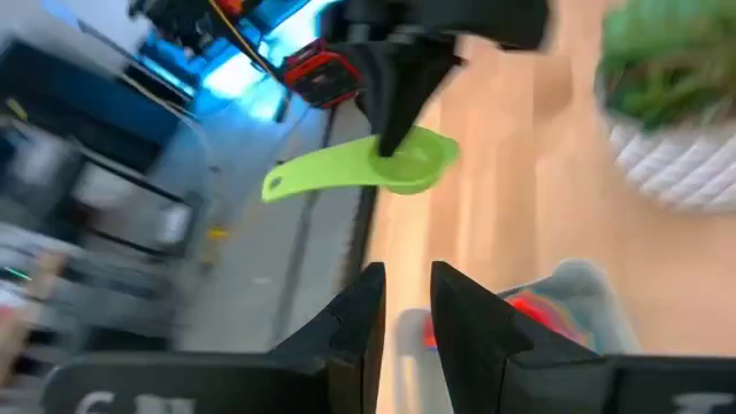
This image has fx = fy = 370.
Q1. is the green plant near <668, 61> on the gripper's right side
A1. yes

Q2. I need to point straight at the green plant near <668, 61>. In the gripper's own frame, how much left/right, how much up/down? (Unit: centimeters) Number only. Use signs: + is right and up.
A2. (18.3, 6.5)

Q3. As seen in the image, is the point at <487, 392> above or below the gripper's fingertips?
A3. below

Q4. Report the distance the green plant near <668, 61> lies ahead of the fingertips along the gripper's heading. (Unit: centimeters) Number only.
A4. 16.2

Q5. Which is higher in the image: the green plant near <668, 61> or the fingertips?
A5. the green plant near <668, 61>

